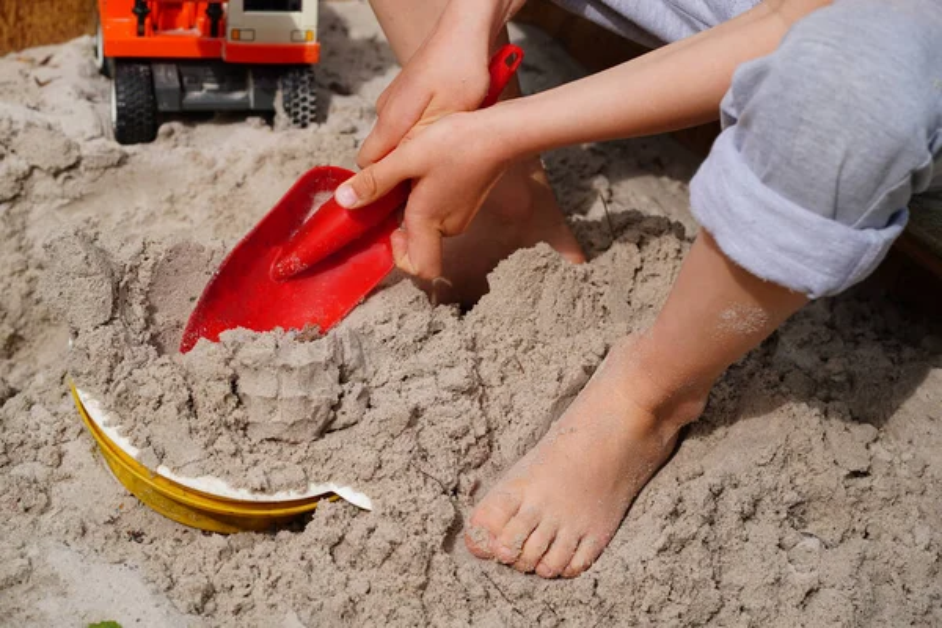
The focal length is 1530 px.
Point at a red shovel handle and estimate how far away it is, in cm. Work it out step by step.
Location: (368, 217)
Edges: (277, 280), (522, 57)
Size in pixels = √((522 - 277)² + (280 - 57)²) = 331 px
Physical size ≈ 18.8 cm
Distance = focal length × physical size / size in pixels = 1530 × 18.8 / 331 = 86.9 cm
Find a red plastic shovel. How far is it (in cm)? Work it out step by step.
Location: (310, 251)
Edges: (184, 352), (520, 60)
Size in pixels = √((520 - 184)² + (352 - 60)²) = 445 px
Physical size ≈ 25.8 cm
Distance = focal length × physical size / size in pixels = 1530 × 25.8 / 445 = 88.7 cm
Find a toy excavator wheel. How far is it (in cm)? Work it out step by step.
Location: (134, 104)
Edges: (132, 63), (135, 143)
Size in pixels = √((135 - 132)² + (143 - 63)²) = 80 px
Physical size ≈ 5.5 cm
Distance = focal length × physical size / size in pixels = 1530 × 5.5 / 80 = 105.2 cm
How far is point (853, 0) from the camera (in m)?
0.727
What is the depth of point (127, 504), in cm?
83.3
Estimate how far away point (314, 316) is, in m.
0.885
